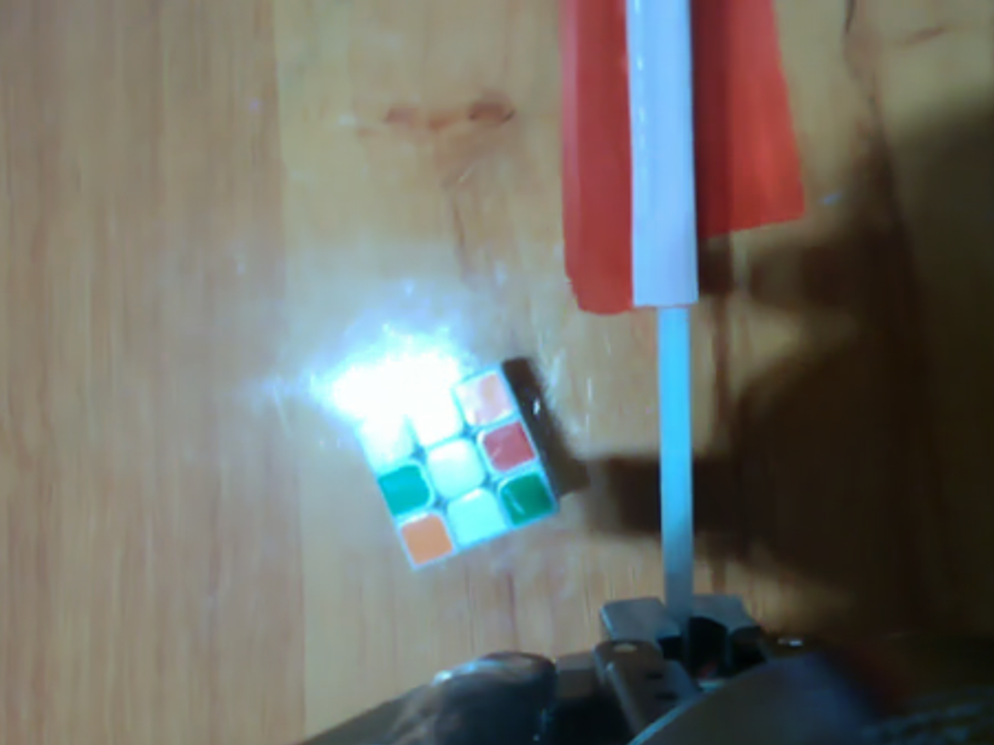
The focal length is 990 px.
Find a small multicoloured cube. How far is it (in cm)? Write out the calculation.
Pixel: (455, 455)
Edges: (385, 497), (532, 437)
Apparent span = sqrt((532 - 385)^2 + (497 - 437)^2) = 159 px
Physical span: about 5.4 cm
Distance = focal length * physical span / apparent span = 990 * 5.4 / 159 = 33.6 cm
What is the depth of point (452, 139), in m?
0.39
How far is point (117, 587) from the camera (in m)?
0.40
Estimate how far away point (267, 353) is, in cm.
39.4
